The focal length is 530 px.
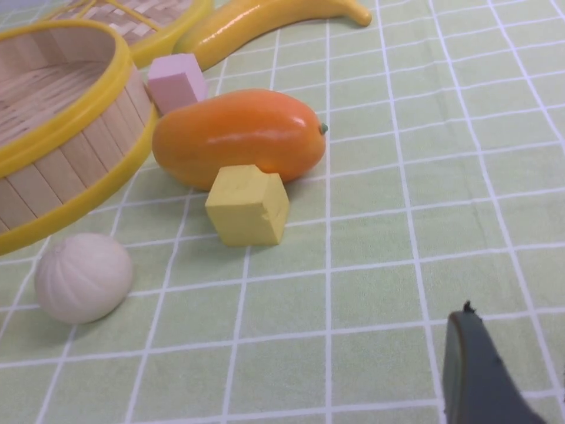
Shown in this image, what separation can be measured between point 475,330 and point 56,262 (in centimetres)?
24.8

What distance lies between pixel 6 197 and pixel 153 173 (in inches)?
3.73

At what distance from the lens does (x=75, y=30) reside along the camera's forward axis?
1.547ft

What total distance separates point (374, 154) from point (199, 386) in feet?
0.603

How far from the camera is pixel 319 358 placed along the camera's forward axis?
0.833 ft

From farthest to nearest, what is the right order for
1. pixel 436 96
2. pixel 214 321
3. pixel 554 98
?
pixel 436 96 > pixel 554 98 > pixel 214 321

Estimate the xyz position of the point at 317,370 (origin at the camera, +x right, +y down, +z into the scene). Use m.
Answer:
(0.016, 0.075, 0.249)

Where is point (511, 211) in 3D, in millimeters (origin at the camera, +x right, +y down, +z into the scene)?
(126, 0, 288)

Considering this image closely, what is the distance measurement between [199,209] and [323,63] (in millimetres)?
185

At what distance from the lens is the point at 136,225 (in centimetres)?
35.9

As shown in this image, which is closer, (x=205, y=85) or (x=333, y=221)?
(x=333, y=221)

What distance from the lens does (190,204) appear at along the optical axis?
36.1 cm

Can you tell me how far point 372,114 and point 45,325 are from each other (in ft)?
0.829

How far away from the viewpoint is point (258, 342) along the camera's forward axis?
269mm

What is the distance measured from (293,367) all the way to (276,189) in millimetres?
106

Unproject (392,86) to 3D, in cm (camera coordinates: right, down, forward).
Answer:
(8.4, -9.5, 40.5)

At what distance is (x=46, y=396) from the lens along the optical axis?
0.922 ft

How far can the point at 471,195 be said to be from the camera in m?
0.304

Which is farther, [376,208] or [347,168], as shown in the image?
[347,168]

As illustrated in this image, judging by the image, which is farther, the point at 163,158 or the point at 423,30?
the point at 423,30

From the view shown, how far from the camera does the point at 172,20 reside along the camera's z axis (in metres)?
0.546

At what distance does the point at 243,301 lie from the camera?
0.291 meters

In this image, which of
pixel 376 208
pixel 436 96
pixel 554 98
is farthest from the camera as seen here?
pixel 436 96
